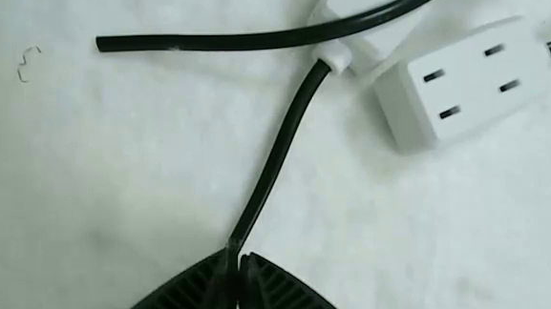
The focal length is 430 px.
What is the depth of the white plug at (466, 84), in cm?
12.7
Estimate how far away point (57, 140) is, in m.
0.136
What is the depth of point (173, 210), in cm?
13.8
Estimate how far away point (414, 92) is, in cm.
12.9
